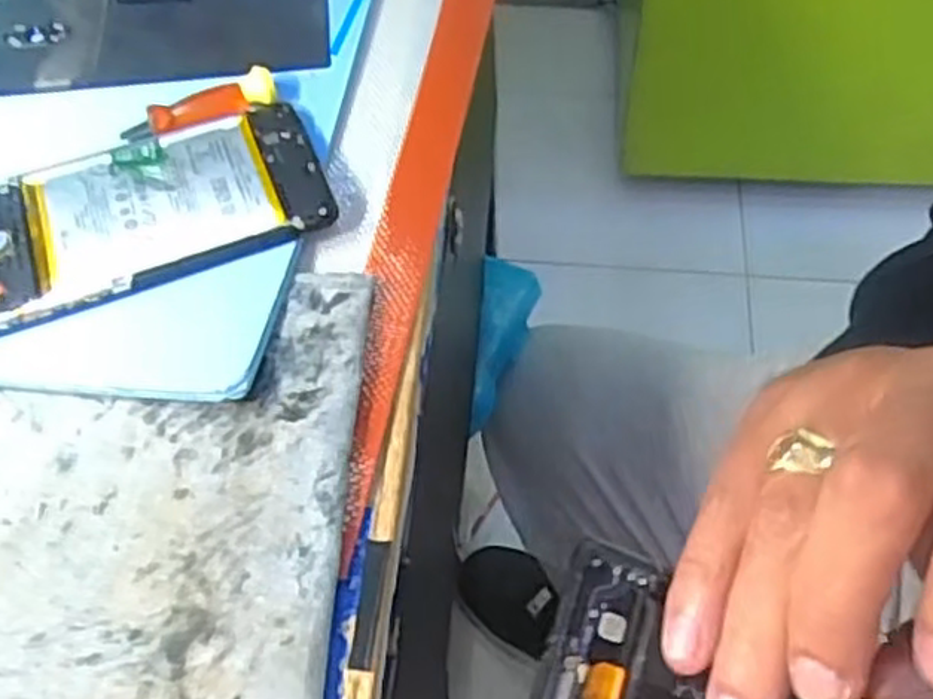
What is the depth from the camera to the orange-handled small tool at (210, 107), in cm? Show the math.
Edges: (122, 137), (275, 81)
True size parallel to the image plane ≈ 6.9 cm
Apparent size = √((275 - 122)² + (137 - 81)²) = 163 px
Focal length ≈ 940 px
Depth = focal length · true size / apparent size = 940 · 6.9 / 163 = 39.8 cm
